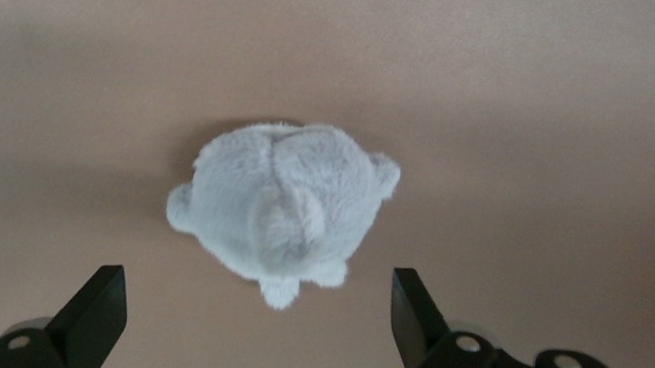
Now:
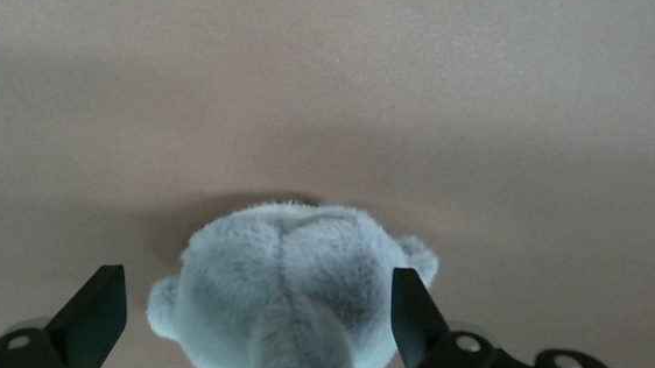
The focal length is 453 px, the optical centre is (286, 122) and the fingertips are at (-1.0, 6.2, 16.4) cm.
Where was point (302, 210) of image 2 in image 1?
[290, 128]
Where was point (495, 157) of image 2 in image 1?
[454, 93]
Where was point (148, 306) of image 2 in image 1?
[167, 207]
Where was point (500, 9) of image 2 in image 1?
out of view
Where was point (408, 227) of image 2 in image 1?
[378, 147]
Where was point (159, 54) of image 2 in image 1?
[171, 1]
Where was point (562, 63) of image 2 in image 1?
[512, 11]
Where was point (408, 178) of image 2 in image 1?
[379, 107]
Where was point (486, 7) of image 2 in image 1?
out of view
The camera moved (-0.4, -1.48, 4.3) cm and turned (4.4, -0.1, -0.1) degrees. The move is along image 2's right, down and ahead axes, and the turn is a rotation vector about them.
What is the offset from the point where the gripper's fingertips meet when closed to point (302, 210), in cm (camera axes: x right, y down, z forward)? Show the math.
Match in image 1: (290, 128)
Lens distortion: small
Corrected for the turn = (290, 128) rotated by (-4.4, 0.1, 0.1) degrees = (291, 163)
Parallax in y = 163 - 210 = -47 px
Pixels from centre = 163 - 122 = 41 px
Depth = (focal length · move down - pixels from centre · move ahead) / parallax = (453 · (-1.48) - 41 · 4.3) / (-47) = (-670.44 - 176.3) / (-47) = -846.74 / (-47) = 18.0 cm
Right of the camera = (x - centre x) · depth / focal length = (302 - 286) · 18.0 / 453 = 0.6 cm
Down from the camera = (y - centre y) · depth / focal length = (210 - 122) · 18.0 / 453 = 3.5 cm
Offset = (right, down, depth) - fingertips = (0.6, 3.5, 18.0) - (-1.0, 6.2, 16.4) = (1.6, -2.7, 1.6) cm
Between the fingers? no
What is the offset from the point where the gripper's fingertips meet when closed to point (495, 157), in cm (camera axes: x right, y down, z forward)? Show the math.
Match in image 1: (454, 93)
Lens distortion: small
Corrected for the turn = (454, 93) rotated by (-4.4, 0.1, 0.1) degrees = (455, 128)
Parallax in x = 455 - 495 = -40 px
Pixels from centre = 455 - 286 = 169 px
Depth = (focal length · move right - pixels from centre · move ahead) / parallax = (453 · (-0.4) - 169 · 4.3) / (-40) = (-181.2 - 726.7) / (-40) = -907.9 / (-40) = 22.7 cm
Right of the camera = (x - centre x) · depth / focal length = (495 - 286) · 22.7 / 453 = 10.5 cm
Down from the camera = (y - centre y) · depth / focal length = (157 - 122) · 22.7 / 453 = 1.8 cm
Offset = (right, down, depth) - fingertips = (10.5, 1.8, 22.7) - (-1.0, 6.2, 16.4) = (11.5, -4.4, 6.3) cm
Between the fingers? no
